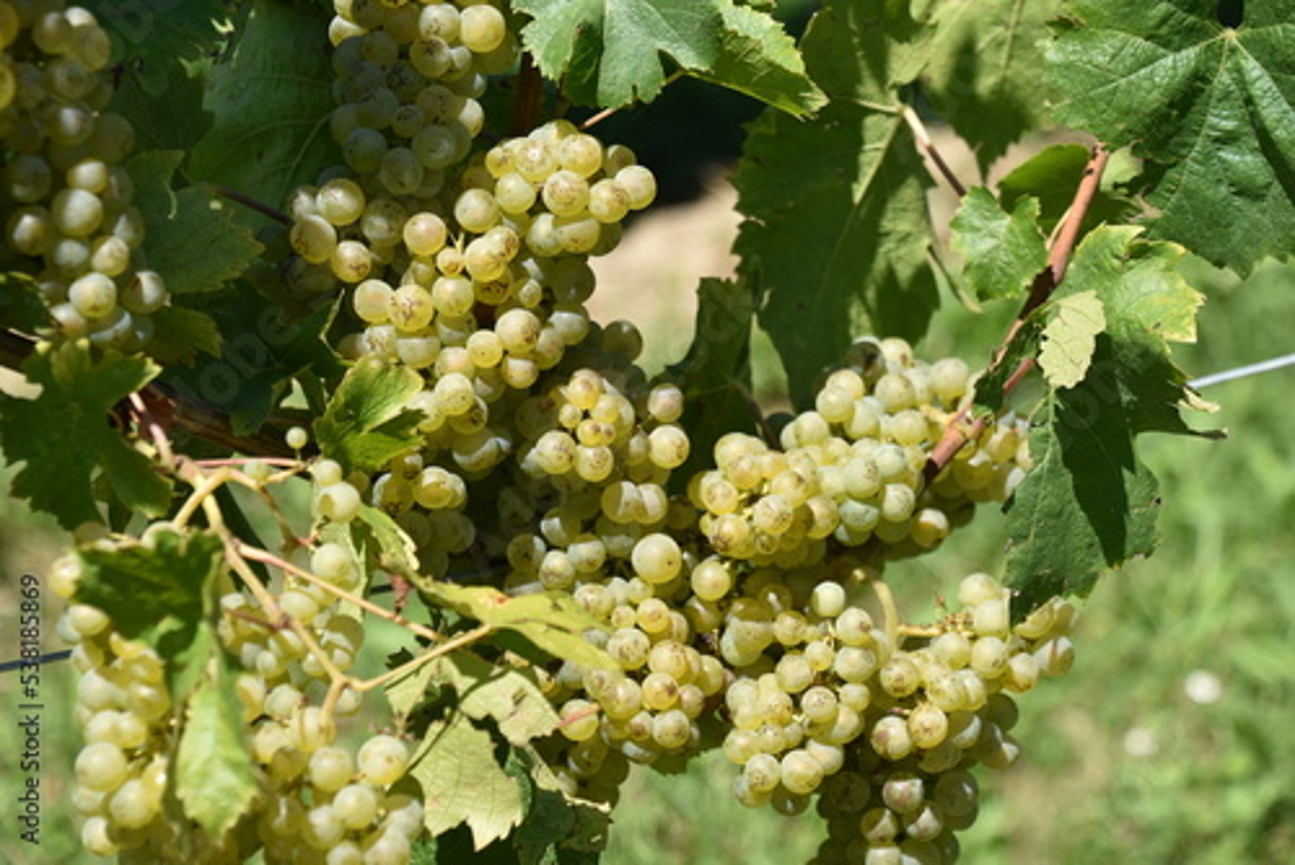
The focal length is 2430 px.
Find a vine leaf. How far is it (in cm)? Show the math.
Location: (1104, 423)
Opposite edges: (1058, 594), (1156, 242)
Size in the image = sqrt((1156 - 1058)^2 + (594 - 242)^2) = 365 px
True size ≈ 11.1 cm
Depth = focal length * true size / size in the image = 2430 * 11.1 / 365 = 73.9 cm
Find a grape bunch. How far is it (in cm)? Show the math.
Location: (858, 467)
Opposite edges: (703, 519), (1008, 415)
Size in the image = sqrt((1008 - 703)^2 + (519 - 415)^2) = 322 px
True size ≈ 9.9 cm
Depth = focal length * true size / size in the image = 2430 * 9.9 / 322 = 74.7 cm
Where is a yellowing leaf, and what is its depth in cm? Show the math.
Location: (527, 617)
Opposite edges: (418, 581), (617, 666)
Size in the image = sqrt((617 - 418)^2 + (666 - 581)^2) = 216 px
True size ≈ 5.7 cm
Depth = focal length * true size / size in the image = 2430 * 5.7 / 216 = 64.1 cm
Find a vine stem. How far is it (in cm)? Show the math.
Location: (1026, 309)
Opposite edges: (931, 480), (1109, 154)
Size in the image = sqrt((1109 - 931)^2 + (480 - 154)^2) = 371 px
True size ≈ 11.6 cm
Depth = focal length * true size / size in the image = 2430 * 11.6 / 371 = 76.0 cm
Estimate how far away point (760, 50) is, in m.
0.695
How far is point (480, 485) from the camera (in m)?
0.734
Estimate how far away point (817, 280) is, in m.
0.848
